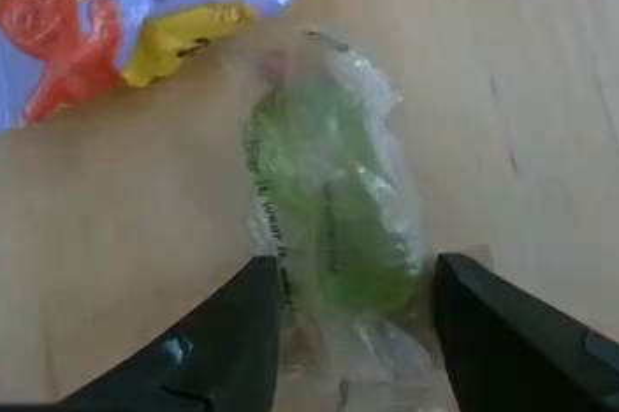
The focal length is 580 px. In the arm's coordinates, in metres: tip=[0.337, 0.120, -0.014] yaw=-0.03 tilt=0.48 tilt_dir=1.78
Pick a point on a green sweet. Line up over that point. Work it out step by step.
Green sweet: at (329, 194)
Going straight down, the gripper lands at: (374, 288)
Offset right in the picture ≈ -0.007 m
Offset up in the picture ≈ 0.017 m
Picture right, in the arm's axes = (cos(yaw), sin(yaw)) = (cos(-0.03), sin(-0.03)) = (1.000, -0.030)
Picture up, in the arm's axes = (-sin(yaw), cos(yaw)) = (0.030, 1.000)
Move = offset right × picture right + offset up × picture up = -0.007 × (1.000, -0.030) + 0.017 × (0.030, 1.000) = (-0.006, 0.017) m
Goal = tip + move = (0.337, 0.120) + (-0.006, 0.017) = (0.331, 0.137) m
Length of the move = √((-0.006)² + 0.017²) = 0.018 m
Lined up already (within 0.02 m)? 0.018 < 0.02, so yes
